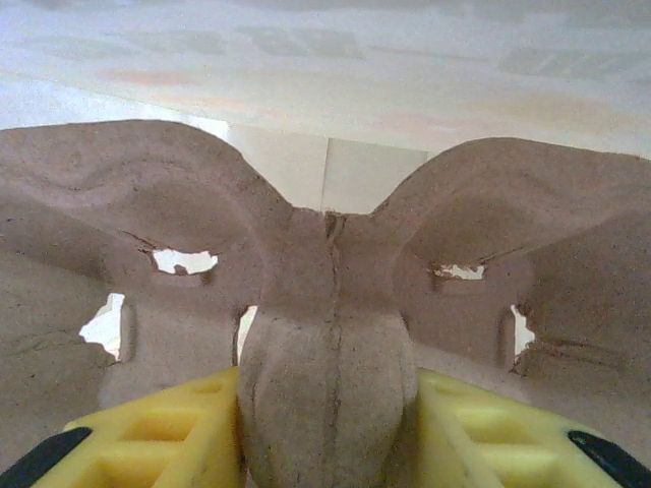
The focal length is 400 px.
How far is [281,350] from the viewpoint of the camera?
73mm

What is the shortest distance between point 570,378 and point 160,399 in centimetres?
10.5

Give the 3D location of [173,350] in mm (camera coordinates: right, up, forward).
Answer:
(-43, -30, 113)

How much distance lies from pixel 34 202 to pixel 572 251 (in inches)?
5.02

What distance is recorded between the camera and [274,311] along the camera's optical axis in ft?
0.252

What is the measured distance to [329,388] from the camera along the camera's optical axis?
7.1 centimetres

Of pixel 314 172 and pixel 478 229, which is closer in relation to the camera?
pixel 478 229

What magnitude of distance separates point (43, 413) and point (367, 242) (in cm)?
9.3

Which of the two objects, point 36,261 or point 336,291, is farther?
point 36,261

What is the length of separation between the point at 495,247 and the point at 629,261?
29mm

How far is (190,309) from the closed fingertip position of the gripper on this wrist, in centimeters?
4.4

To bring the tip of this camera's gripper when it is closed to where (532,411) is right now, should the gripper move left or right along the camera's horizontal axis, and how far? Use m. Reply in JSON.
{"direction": "right", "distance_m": 0.035}

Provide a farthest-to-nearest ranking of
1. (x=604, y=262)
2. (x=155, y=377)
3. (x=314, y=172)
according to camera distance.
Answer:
(x=314, y=172) > (x=155, y=377) > (x=604, y=262)

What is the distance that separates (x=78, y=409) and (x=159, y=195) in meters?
0.068

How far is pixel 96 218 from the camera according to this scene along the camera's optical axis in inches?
3.56

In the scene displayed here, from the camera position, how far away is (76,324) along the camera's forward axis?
0.367 ft

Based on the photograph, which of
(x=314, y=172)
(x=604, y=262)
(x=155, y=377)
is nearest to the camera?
(x=604, y=262)

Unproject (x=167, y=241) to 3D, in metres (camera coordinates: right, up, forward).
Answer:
(-0.041, 0.001, 0.104)

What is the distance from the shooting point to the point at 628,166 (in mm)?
74

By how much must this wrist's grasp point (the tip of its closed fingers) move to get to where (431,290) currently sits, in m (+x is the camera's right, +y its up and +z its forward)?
(0.026, 0.022, 0.008)

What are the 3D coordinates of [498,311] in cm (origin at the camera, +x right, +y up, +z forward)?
(4.7, -1.8, 10.8)

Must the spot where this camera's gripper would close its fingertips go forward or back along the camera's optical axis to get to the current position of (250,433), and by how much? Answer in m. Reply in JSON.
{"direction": "back", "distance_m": 0.022}

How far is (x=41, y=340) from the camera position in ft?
0.342

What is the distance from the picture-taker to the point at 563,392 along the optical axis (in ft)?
0.360

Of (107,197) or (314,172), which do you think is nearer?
(107,197)

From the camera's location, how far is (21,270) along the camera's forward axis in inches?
3.96

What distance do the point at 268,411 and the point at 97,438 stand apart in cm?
2.7
